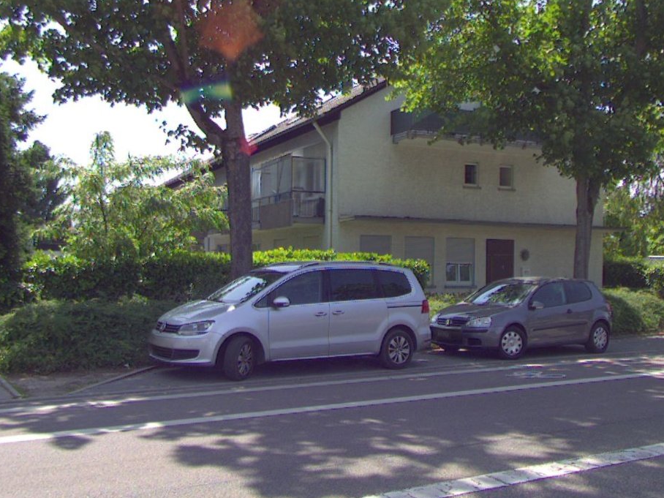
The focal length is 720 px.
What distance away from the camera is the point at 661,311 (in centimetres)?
2051

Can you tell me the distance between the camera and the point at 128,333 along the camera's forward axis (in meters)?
11.7

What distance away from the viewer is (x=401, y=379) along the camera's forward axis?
33.3 ft

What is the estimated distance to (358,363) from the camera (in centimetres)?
1179

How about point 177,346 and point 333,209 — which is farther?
point 333,209

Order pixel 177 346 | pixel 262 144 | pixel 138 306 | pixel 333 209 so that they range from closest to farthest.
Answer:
pixel 177 346 < pixel 138 306 < pixel 333 209 < pixel 262 144

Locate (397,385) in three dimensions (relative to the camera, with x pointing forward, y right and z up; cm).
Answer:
(949, 84, -171)

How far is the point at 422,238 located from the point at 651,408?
61.9 feet

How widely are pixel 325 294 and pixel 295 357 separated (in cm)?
156

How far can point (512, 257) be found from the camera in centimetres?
2843

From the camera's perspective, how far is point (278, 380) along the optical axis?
9950mm

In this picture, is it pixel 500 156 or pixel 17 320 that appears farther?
pixel 500 156

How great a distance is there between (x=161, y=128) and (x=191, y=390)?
22.9 feet

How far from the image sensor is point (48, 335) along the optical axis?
430 inches

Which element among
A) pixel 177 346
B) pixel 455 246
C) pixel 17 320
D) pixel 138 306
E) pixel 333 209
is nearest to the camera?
pixel 177 346

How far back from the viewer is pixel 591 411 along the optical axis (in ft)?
25.5

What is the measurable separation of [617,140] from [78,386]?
1448 centimetres

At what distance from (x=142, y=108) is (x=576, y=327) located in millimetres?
9803

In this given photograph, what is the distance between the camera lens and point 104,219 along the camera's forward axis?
58.5ft

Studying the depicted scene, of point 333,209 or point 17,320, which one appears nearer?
point 17,320

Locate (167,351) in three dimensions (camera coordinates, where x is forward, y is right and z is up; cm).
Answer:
(1031, -242, -143)

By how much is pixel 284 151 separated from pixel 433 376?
19616mm

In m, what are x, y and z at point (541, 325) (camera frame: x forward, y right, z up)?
(14.27, 4.00, -1.42)
